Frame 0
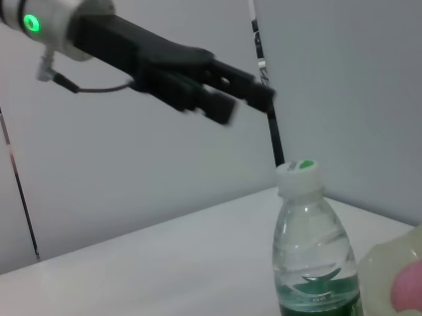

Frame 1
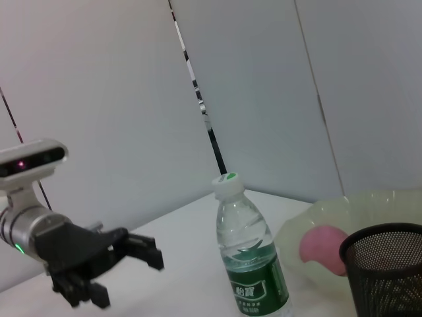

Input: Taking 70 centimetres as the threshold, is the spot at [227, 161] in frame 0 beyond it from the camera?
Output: yes
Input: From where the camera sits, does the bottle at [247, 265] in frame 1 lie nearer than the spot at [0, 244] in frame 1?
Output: yes
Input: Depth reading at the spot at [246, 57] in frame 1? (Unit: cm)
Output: 76.6 centimetres
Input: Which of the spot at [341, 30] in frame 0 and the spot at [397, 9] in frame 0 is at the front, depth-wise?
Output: the spot at [397, 9] in frame 0
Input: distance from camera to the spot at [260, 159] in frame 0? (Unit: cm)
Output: 101.4 centimetres
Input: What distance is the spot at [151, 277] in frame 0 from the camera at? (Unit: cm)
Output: 75.2 centimetres
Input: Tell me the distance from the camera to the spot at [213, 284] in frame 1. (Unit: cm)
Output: 57.8 centimetres
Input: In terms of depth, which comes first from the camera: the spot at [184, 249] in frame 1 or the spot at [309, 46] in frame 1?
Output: the spot at [309, 46] in frame 1
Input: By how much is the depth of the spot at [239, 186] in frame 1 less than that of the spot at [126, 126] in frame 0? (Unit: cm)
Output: 51.7 centimetres
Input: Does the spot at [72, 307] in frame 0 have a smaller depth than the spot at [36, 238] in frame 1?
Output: no
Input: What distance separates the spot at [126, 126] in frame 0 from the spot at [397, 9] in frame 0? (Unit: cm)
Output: 44.5 centimetres
